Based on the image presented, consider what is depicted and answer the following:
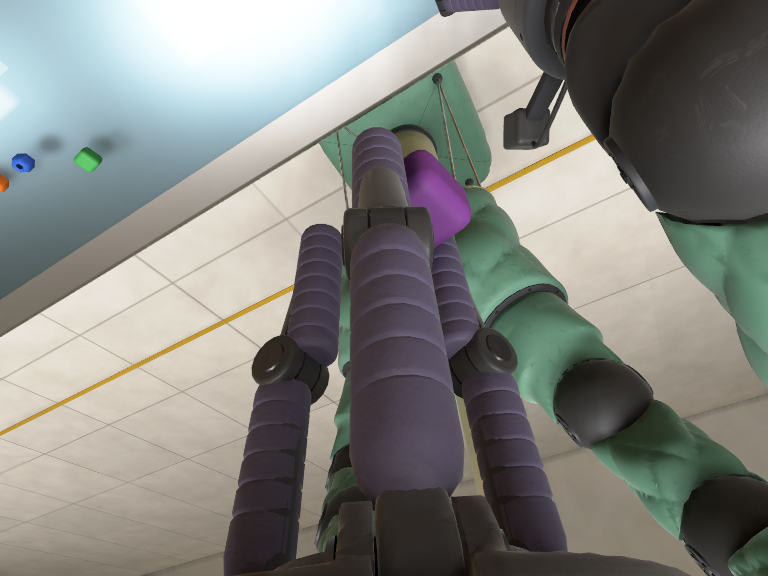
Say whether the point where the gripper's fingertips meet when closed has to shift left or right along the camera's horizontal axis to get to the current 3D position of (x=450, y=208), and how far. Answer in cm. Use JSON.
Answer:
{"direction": "right", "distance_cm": 2.0}

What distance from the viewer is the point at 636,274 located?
6.676 ft

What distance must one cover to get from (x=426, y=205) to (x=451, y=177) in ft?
0.046

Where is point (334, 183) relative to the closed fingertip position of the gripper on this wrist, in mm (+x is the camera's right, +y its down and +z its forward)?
(-177, -361, 1439)

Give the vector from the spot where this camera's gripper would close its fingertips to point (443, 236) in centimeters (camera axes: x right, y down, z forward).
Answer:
(1.9, 0.1, -0.5)

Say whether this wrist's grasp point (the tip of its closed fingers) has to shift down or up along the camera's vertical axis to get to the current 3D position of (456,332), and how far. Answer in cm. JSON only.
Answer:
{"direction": "down", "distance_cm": 2.7}

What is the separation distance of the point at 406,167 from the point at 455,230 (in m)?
0.022

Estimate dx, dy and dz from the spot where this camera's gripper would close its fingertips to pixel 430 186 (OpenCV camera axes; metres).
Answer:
(0.014, -0.010, -0.017)

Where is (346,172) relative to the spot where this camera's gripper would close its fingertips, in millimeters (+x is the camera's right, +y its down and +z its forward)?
(-112, -334, 1191)

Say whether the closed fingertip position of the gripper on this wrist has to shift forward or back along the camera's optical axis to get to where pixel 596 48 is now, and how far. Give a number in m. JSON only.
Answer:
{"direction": "forward", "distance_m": 0.042}

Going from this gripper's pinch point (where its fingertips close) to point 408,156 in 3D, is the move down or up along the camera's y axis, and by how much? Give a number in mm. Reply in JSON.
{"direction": "up", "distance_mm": 21}

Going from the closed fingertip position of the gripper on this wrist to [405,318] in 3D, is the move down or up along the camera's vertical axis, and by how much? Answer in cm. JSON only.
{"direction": "down", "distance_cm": 2.0}

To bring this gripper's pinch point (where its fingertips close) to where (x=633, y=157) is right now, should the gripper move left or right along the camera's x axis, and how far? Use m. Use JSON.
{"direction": "right", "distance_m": 0.085}

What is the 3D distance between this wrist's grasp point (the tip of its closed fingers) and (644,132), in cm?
9.1

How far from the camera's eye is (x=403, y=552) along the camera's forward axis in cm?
4.1

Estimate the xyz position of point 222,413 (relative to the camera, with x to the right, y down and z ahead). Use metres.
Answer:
(-0.964, 0.749, 2.599)

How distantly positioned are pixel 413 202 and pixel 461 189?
0.060ft

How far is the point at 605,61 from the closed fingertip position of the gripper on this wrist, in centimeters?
12.1

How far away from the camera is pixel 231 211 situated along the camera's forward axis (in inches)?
63.67

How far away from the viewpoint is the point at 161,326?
2024 mm
